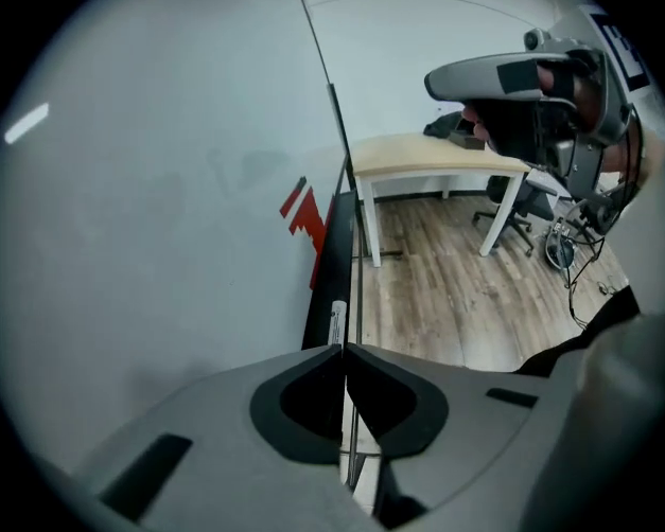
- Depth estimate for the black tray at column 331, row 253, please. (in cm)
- Roughly 23.3 centimeters.
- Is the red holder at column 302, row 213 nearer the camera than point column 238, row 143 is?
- No.
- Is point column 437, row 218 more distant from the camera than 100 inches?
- No.
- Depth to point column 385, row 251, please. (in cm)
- Roughly 121.5 centimeters.
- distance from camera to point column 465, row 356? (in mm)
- Roughly 686 millimeters.
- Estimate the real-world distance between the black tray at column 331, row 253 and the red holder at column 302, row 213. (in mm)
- Roughly 71 millimeters.
